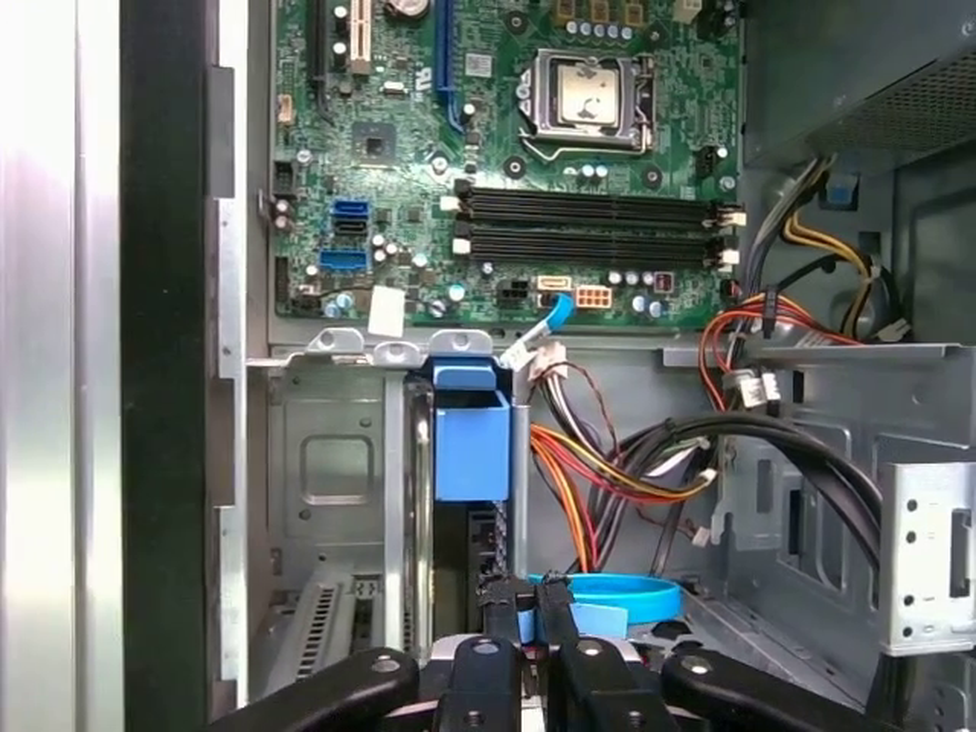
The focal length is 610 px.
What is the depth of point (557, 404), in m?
0.311
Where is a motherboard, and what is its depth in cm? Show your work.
Location: (485, 159)
Edge pixels: (273, 163), (735, 163)
Apparent size = 735 − 273 = 462 px
Actual size ≈ 24.8 cm
Depth = focal length × actual size ÷ apparent size = 610 × 24.8 ÷ 462 = 32.7 cm
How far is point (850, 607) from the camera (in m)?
0.253
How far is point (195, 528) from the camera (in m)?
0.145
